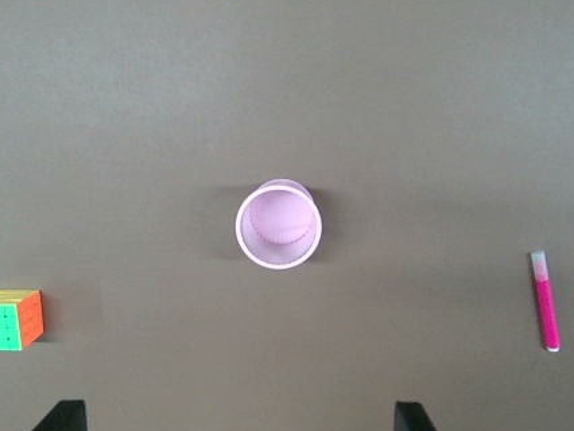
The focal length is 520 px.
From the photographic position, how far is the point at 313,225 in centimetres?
58.1

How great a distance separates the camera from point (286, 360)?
0.672 meters

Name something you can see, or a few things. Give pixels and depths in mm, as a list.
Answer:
- pink marker [546, 301]: 644 mm
- pink cup [279, 226]: 634 mm

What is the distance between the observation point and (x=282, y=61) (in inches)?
24.17

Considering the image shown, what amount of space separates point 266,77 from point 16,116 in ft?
1.009

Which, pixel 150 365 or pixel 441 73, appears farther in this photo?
pixel 150 365

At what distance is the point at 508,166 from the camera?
0.627 m

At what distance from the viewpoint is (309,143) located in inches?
24.73

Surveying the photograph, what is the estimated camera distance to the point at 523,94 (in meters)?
0.614

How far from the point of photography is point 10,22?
0.613 m

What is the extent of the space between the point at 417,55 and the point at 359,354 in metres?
0.372

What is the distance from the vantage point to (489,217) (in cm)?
63.8

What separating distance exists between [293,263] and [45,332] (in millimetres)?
362

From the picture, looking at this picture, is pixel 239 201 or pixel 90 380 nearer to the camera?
pixel 239 201

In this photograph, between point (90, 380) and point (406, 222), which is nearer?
point (406, 222)

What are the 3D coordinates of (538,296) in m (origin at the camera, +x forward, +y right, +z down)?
(0.649, 0.312, 0.102)

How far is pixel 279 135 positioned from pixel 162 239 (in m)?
0.194

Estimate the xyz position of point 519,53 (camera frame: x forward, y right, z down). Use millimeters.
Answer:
(606, 264, -184)
